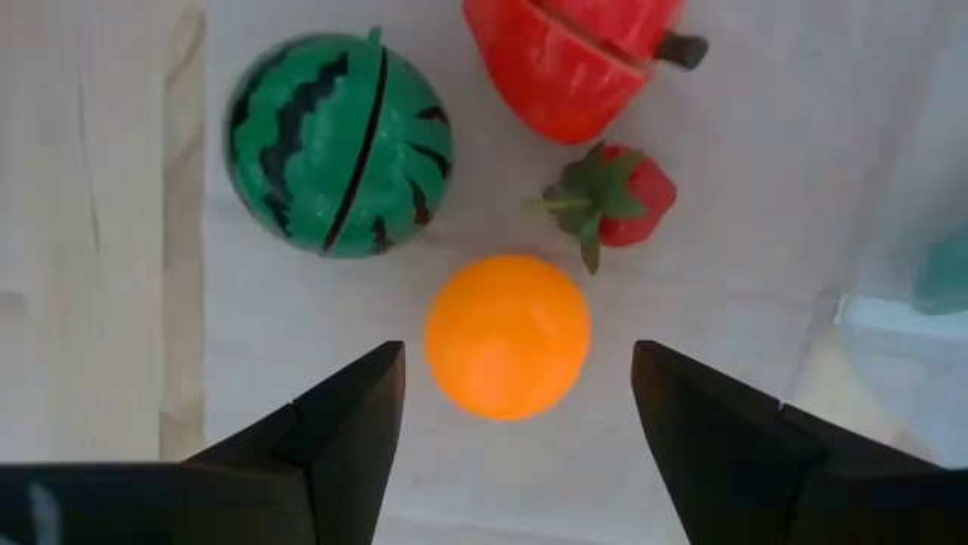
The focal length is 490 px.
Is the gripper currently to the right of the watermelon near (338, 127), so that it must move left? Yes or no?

Yes.

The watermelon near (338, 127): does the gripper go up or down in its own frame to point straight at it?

Up.

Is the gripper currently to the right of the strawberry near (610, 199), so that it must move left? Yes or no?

No.

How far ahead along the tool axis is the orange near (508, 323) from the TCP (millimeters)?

~34 millimeters.

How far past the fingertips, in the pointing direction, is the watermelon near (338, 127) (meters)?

~0.022 meters.

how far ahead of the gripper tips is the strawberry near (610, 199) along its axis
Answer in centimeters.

~4.7 centimeters.

